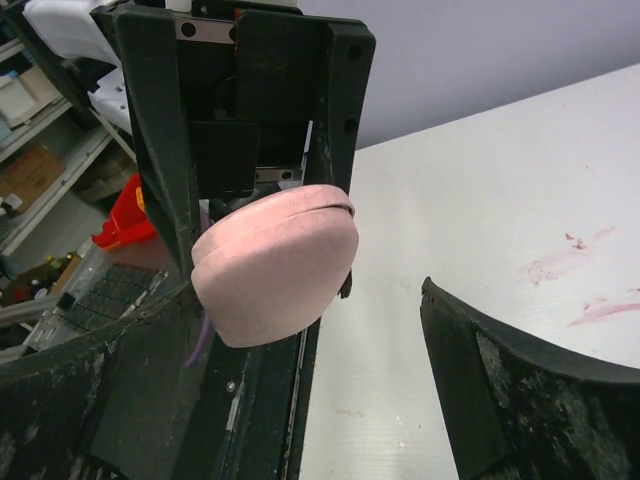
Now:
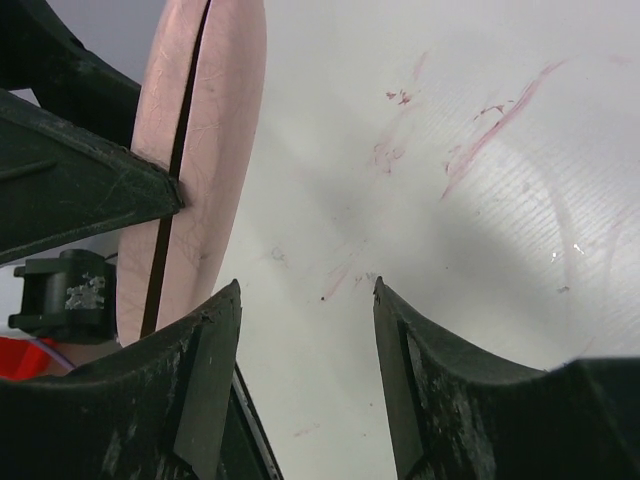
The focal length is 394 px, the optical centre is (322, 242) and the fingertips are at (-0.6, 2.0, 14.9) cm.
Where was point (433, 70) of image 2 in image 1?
[614, 241]
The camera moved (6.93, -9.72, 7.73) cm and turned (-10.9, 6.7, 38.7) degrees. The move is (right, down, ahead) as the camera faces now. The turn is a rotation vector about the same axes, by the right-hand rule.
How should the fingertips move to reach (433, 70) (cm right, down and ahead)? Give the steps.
In image 1: (614, 241)
Lens distortion: small
Without the rotation = (614, 241) rotated by (10.9, -6.7, -38.7) degrees = (480, 5)
Parallax in y = 5 − 70 = -65 px
Pixels from centre = 5 − 242 = -237 px
Depth = (focal length × move down − pixels from centre × move ahead) / parallax = (394 × (-9.72) − (-237) × 7.73) / (-65) = (-3829.68 − (-1832.01)) / (-65) = -1997.67 / (-65) = 30.7 cm
Right of the camera = (x − centre x) × depth / focal length = (433 − 322) × 30.7 / 394 = 8.6 cm
Down from the camera = (y − centre y) × depth / focal length = (70 − 242) × 30.7 / 394 = -13.4 cm
From the fingertips = (right, down, depth) − fingertips = (8.6, -13.4, 30.7) − (-0.6, 2.0, 14.9) = (9.2, -15.4, 15.8) cm
Would closing now pinch that exact spot? no
